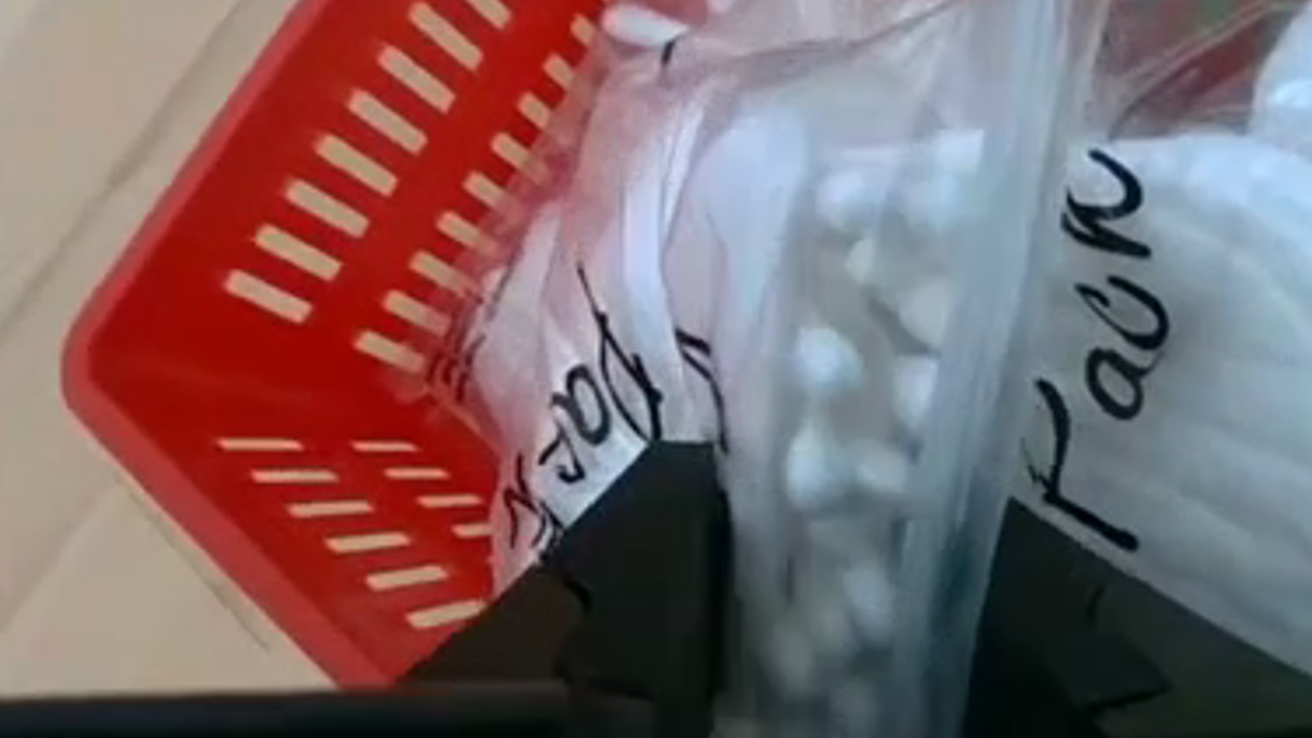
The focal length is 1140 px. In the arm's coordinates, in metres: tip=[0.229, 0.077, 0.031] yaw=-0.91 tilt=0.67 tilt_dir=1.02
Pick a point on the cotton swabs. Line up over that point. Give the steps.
Cotton swabs: pixel (834, 341)
Going straight down, the gripper lands at: (789, 463)
Error right in the picture: about 0.009 m
Error up in the picture: about 0.006 m
Picture right, in the arm's axes = (cos(yaw), sin(yaw)) = (cos(-0.91), sin(-0.91)) = (0.614, -0.790)
Picture up, in the arm's axes = (-sin(yaw), cos(yaw)) = (0.790, 0.614)
Move = error right * picture right + error up * picture up = 0.009 * (0.614, -0.790) + 0.006 * (0.790, 0.614) = (0.010, -0.003) m
New position = tip + move = (0.229, 0.077) + (0.010, -0.003) = (0.239, 0.074) m
Distance to move = sqrt(0.010^2 + (-0.003)^2) = 0.010 m
Lined up before the move (within 0.02 m)? 0.010 < 0.02, so yes
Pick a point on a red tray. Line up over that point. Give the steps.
Red tray: pixel (344, 152)
Going straight down, the gripper lands at: (789, 463)
Error right in the picture: about -0.061 m
Error up in the picture: about 0.044 m
Picture right, in the arm's axes = (cos(yaw), sin(yaw)) = (cos(-0.91), sin(-0.91)) = (0.614, -0.790)
Picture up, in the arm's axes = (-sin(yaw), cos(yaw)) = (0.790, 0.614)
Move = error right * picture right + error up * picture up = -0.061 * (0.614, -0.790) + 0.044 * (0.790, 0.614) = (-0.003, 0.075) m
New position = tip + move = (0.229, 0.077) + (-0.003, 0.075) = (0.226, 0.152) m
Distance to move = sqrt((-0.003)^2 + 0.075^2) = 0.075 m
Lined up before the move (within 0.02 m)? 0.075 >= 0.02, so no
